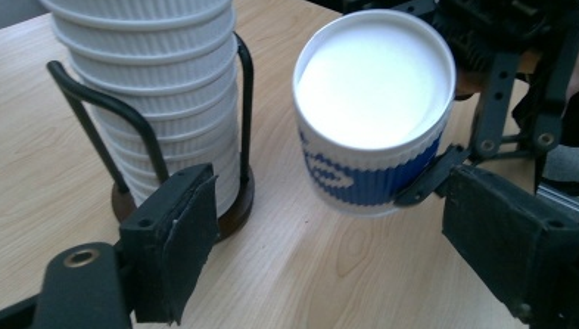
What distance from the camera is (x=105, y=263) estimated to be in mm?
63

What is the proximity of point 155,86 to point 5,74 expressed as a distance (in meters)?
0.307

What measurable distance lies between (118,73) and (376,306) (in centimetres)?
20.8

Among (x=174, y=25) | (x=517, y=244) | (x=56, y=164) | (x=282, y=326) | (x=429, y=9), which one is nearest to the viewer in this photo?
(x=517, y=244)

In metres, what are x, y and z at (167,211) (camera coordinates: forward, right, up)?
(0.073, -0.028, -0.011)

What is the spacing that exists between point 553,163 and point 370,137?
161.1 cm

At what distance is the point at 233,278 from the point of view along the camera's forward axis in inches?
8.79

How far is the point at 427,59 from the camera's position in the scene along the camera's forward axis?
11.8cm

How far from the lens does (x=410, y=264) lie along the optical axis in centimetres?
24.2

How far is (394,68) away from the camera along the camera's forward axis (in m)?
0.120

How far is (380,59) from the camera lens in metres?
0.122

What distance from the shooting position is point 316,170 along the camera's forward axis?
14.0 cm

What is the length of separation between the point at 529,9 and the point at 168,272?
166mm

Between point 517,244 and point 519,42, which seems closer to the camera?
point 517,244

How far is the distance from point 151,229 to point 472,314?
240 mm

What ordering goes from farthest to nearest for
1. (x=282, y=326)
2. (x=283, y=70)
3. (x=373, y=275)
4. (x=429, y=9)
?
1. (x=283, y=70)
2. (x=373, y=275)
3. (x=282, y=326)
4. (x=429, y=9)

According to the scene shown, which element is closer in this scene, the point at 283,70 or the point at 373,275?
the point at 373,275

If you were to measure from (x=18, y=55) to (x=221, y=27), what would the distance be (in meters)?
0.344

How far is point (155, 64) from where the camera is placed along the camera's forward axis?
0.131 metres

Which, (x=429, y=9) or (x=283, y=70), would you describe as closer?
(x=429, y=9)

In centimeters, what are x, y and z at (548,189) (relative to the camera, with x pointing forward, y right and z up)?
(119.7, 99.8, -9.6)

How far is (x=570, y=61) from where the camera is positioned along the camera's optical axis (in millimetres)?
128

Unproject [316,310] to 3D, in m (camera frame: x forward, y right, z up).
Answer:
(0.214, 0.018, -0.098)
